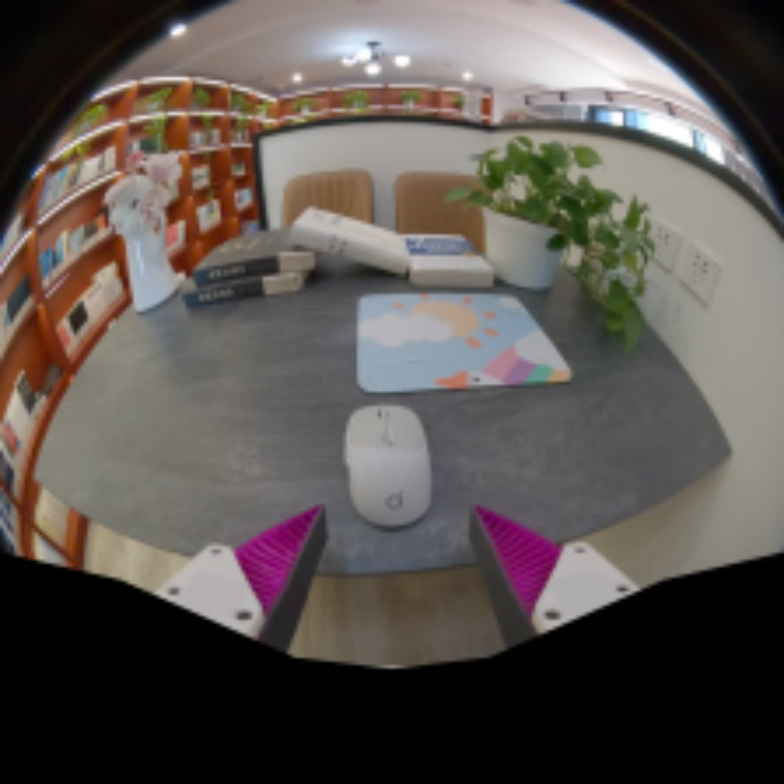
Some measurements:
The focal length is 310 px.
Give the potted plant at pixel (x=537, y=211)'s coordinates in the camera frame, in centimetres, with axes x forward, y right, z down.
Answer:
(32.9, 19.7, -24.4)
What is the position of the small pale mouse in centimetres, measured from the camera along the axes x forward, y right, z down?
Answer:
(21.3, -0.4, 4.6)
